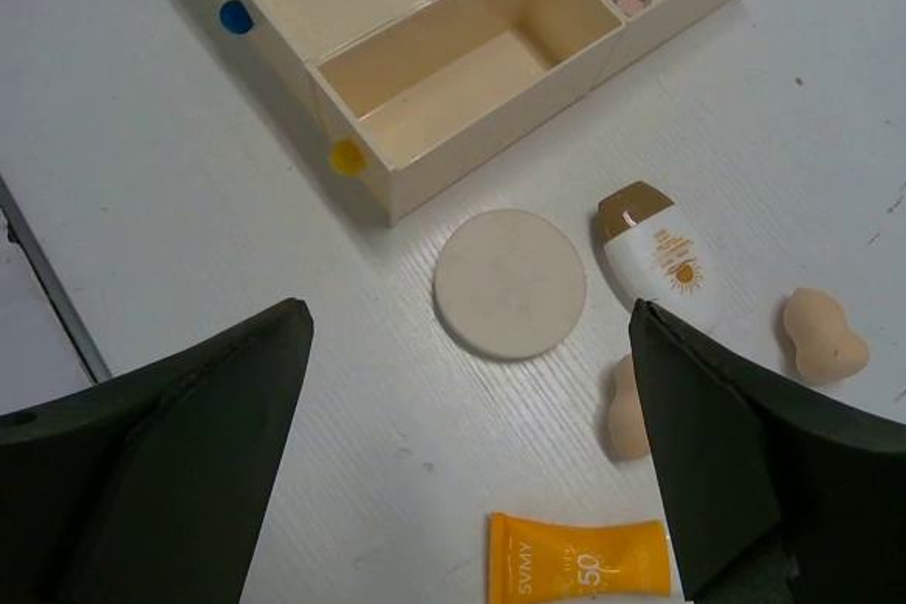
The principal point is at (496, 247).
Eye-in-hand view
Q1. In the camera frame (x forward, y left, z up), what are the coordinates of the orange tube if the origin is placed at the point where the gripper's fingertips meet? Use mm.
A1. 140, -47, -136

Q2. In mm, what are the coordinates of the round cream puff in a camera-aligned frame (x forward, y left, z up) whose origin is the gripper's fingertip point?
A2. 198, -15, -6

